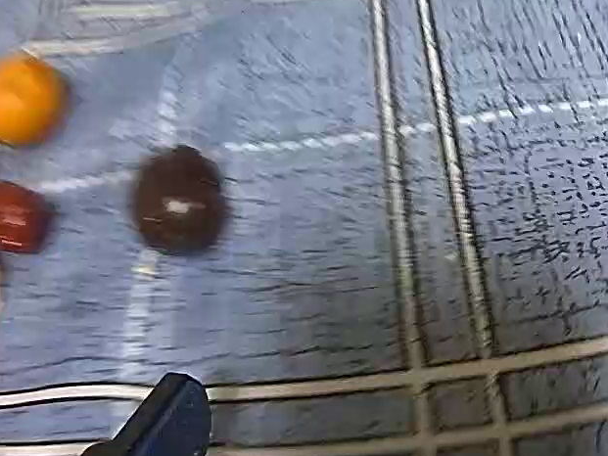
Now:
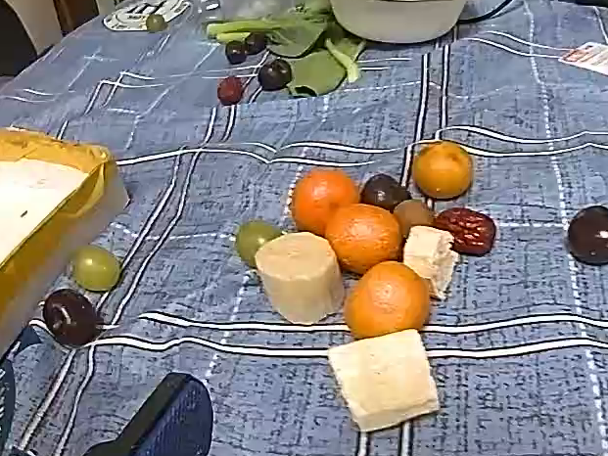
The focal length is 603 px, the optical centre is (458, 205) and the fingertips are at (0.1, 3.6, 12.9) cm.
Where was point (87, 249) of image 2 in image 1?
out of view
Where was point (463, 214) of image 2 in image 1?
[3, 193]
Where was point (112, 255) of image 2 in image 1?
out of view
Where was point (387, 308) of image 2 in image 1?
out of view
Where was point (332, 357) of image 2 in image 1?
out of view
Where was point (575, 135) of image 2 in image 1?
out of view
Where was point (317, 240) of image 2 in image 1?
out of view
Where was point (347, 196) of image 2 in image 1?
out of view
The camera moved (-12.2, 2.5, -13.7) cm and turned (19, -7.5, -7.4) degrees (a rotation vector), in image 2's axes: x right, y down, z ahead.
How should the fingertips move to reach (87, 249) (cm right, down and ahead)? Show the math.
Match in image 1: out of view, so can't triangulate
Depth ≈ 27.3 cm
Right of the camera ≈ -19.5 cm
Down from the camera ≈ 2.3 cm
From the fingertips = (right, down, depth) - fingertips = (-19.5, 2.3, 27.3) - (0.1, 3.6, 12.9) = (-19.6, -1.3, 14.4) cm
Between the fingers? no
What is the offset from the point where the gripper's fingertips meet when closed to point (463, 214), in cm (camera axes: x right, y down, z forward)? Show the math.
Match in image 1: (3, 193)
Lens distortion: too large to triangulate
Depth ≈ 28.9 cm
Right of the camera = (x - centre x) * depth / focal length = (463 - 458) * 28.9 / 603 = 0.2 cm
Down from the camera = (y - centre y) * depth / focal length = (214 - 205) * 28.9 / 603 = 0.4 cm
From the fingertips = (right, down, depth) - fingertips = (0.2, 0.4, 28.9) - (0.1, 3.6, 12.9) = (0.1, -3.2, 16.0) cm
Between the fingers? no
